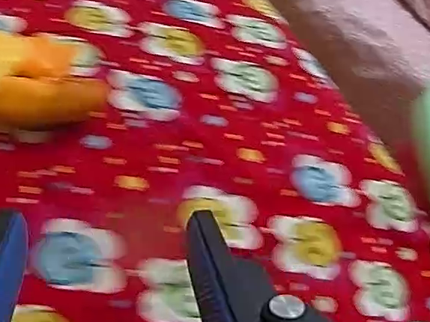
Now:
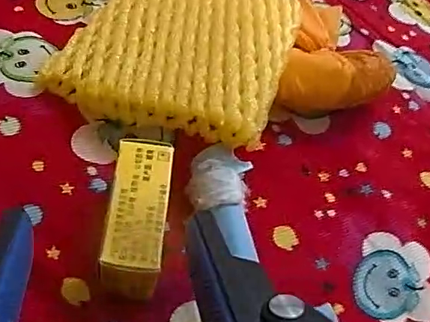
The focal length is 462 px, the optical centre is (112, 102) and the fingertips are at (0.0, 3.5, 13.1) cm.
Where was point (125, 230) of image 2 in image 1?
out of view
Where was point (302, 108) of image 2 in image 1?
[19, 122]
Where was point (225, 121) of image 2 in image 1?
out of view
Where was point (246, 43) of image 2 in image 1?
out of view
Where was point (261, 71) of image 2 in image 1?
out of view
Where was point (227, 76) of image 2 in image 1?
out of view
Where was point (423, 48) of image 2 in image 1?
[169, 75]
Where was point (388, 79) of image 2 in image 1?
[93, 100]
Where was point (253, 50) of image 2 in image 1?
out of view
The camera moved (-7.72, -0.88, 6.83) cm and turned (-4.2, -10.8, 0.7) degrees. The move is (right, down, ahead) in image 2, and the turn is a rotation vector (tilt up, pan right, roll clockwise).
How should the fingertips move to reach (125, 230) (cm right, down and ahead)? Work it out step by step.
Match in image 1: out of view, so can't triangulate
Estimated depth ≈ 11.7 cm
Right of the camera = (x − centre x) × depth / focal length = (125 − 112) × 11.7 / 462 = 0.3 cm
Down from the camera = (y − centre y) × depth / focal length = (230 − 102) × 11.7 / 462 = 3.2 cm
From the fingertips = (right, down, depth) − fingertips = (0.3, 3.2, 11.7) − (0.0, 3.5, 13.1) = (0.3, -0.3, -1.4) cm
Between the fingers? yes
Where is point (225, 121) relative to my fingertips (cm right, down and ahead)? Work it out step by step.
Match in image 1: out of view, so can't triangulate
Estimated depth ≈ 13.9 cm
Right of the camera = (x − centre x) × depth / focal length = (225 − 112) × 13.9 / 462 = 3.4 cm
Down from the camera = (y − centre y) × depth / focal length = (121 − 102) × 13.9 / 462 = 0.6 cm
From the fingertips = (right, down, depth) − fingertips = (3.4, 0.6, 13.9) − (0.0, 3.5, 13.1) = (3.4, -2.9, 0.8) cm
Between the fingers? no
